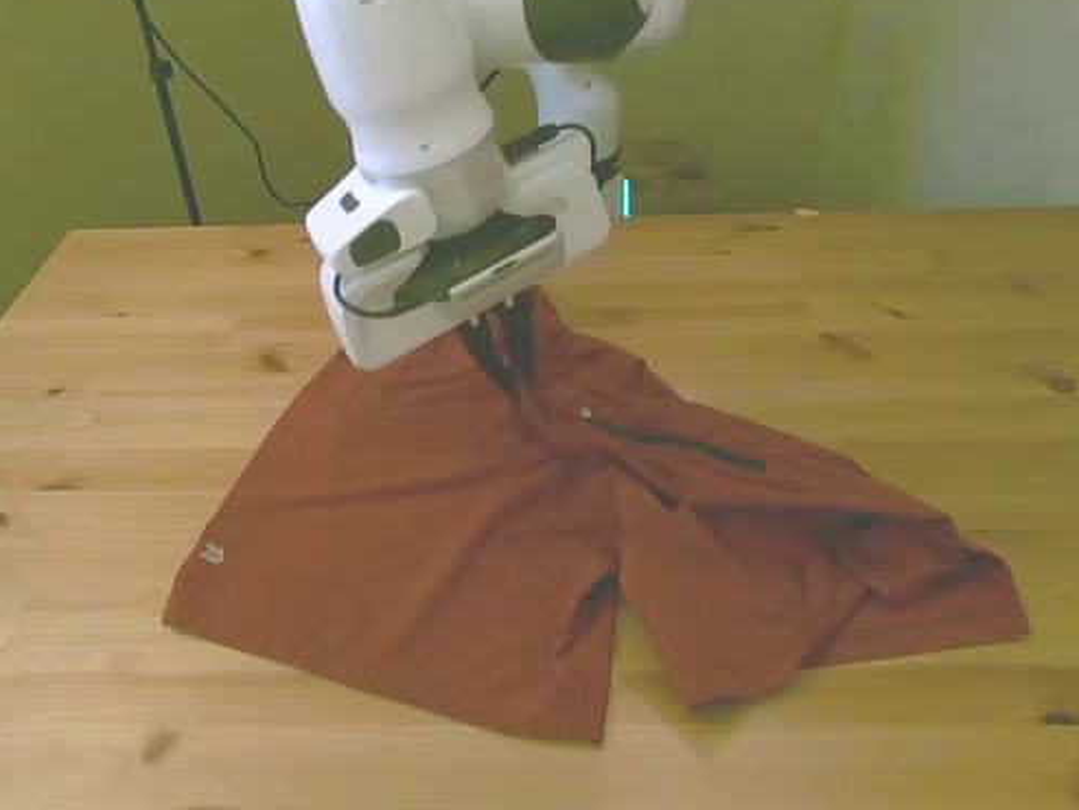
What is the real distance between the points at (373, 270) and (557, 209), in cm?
13.4
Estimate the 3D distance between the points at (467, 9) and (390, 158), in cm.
10.0
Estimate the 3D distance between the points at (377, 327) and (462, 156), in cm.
12.8
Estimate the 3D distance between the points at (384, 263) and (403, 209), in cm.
4.0
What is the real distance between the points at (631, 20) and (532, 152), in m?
0.105
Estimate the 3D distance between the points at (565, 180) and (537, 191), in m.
0.021
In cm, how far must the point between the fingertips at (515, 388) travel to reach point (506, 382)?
2.4
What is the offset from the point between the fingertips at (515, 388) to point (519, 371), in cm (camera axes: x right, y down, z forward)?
0.2, -1.5, -2.1
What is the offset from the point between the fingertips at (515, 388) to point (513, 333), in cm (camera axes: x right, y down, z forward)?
-0.5, -4.4, -3.9
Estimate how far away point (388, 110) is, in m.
0.466
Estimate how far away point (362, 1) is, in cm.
43.3
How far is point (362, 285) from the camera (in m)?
0.523
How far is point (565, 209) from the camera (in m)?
0.567
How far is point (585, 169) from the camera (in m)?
0.560
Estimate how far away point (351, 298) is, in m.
0.522
